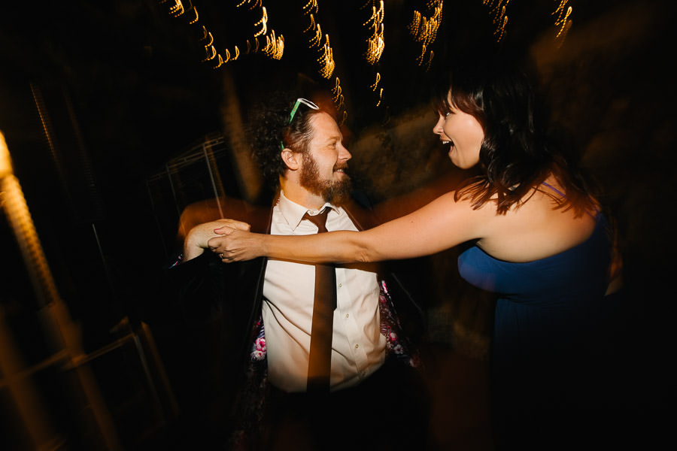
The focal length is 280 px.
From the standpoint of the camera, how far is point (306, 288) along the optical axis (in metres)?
1.65

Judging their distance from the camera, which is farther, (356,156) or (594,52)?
(356,156)

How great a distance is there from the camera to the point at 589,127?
3.20 metres

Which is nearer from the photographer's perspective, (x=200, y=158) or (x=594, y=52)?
(x=594, y=52)

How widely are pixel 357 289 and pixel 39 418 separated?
158cm

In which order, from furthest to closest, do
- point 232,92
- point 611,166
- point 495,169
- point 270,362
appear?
point 232,92 > point 611,166 > point 270,362 > point 495,169

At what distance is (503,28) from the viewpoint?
446 centimetres

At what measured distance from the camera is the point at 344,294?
5.57 feet

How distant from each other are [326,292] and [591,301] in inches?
54.5

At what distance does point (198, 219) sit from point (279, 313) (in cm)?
82

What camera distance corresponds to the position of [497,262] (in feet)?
4.64

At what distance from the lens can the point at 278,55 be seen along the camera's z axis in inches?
205

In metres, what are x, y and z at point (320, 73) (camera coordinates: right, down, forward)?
(-0.40, -3.44, 6.24)

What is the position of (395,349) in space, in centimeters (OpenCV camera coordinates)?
(39, 85, 188)

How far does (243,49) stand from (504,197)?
17.8 feet

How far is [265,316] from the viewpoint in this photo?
1.71 meters

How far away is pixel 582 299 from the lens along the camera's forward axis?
141 cm

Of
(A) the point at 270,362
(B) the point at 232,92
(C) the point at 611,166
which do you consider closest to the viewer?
(A) the point at 270,362

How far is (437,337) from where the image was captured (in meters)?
4.05

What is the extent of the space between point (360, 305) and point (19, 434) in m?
1.62

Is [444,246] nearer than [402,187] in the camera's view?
Yes

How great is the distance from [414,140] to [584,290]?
10.7 ft

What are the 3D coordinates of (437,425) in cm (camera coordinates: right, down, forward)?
(112, 227, 312)
